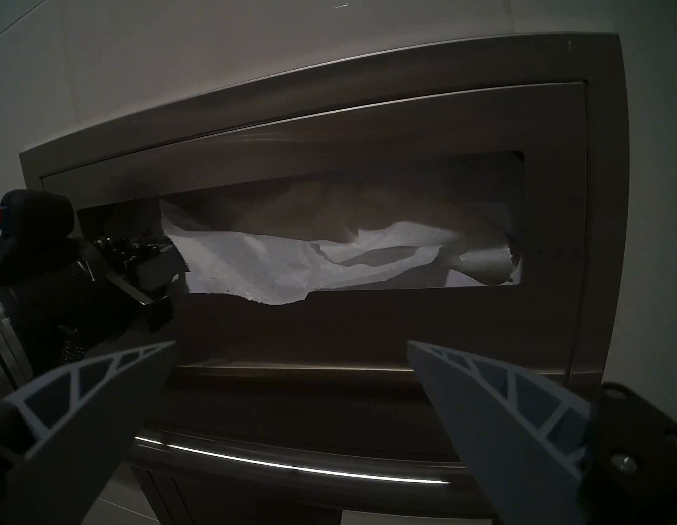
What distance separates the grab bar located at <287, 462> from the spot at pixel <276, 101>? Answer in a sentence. It's about 22.5 cm.
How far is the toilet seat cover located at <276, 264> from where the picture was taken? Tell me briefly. 23.4 cm from the camera.
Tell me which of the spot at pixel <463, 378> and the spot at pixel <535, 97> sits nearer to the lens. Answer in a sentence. Pretty sure it's the spot at pixel <463, 378>.
